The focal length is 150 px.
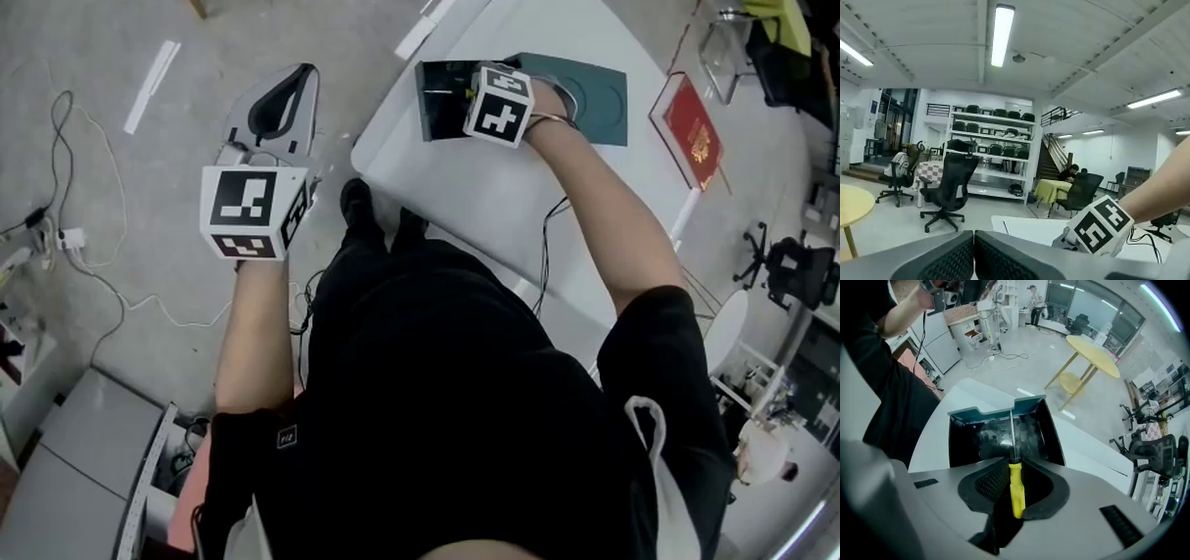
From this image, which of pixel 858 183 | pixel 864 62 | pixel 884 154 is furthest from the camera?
pixel 884 154

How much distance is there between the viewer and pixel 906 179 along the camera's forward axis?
1897 millimetres

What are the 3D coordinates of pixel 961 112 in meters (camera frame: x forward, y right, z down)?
(3.153, -1.174, -0.628)

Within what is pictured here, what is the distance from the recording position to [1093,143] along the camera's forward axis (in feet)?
18.838

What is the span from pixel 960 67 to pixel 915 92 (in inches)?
108.66

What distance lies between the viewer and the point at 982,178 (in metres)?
4.290

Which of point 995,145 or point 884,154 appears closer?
point 995,145

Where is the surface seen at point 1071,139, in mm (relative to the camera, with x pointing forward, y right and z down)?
(6195, 2321, -43)

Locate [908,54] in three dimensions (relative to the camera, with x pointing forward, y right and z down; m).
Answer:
(2.352, -2.031, -1.872)

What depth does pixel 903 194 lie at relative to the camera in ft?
6.633

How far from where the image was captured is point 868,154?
3.386m

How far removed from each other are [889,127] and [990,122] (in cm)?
368.4

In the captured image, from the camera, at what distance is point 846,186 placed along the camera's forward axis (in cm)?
51.3

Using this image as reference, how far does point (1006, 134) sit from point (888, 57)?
3049mm

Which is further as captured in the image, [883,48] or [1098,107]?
[1098,107]

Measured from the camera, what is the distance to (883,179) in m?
1.668

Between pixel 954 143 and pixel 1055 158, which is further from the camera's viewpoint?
pixel 1055 158

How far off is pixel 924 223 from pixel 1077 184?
2.310m

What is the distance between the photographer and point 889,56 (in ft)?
7.039

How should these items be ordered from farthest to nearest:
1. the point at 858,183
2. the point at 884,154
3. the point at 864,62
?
1. the point at 884,154
2. the point at 858,183
3. the point at 864,62

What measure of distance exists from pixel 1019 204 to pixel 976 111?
2.360 metres

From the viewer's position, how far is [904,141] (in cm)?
424.6

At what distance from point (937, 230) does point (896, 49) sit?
133.29 inches
